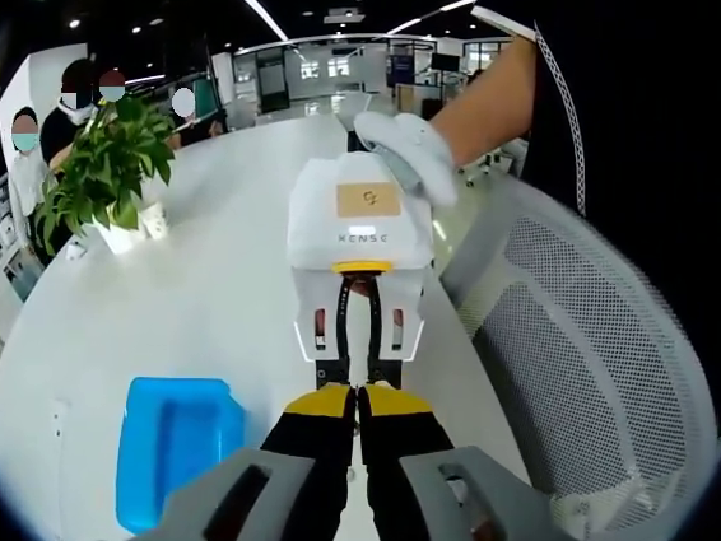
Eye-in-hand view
Would you say the tan sticker seen at (357, 199) or the blue container seen at (185, 423) is farther from the camera? Answer: The blue container.
For this image, determine the depth of the bare forearm seen at (491, 113). Round it. Say it as you would aloud. Answer: Twenty-one centimetres.
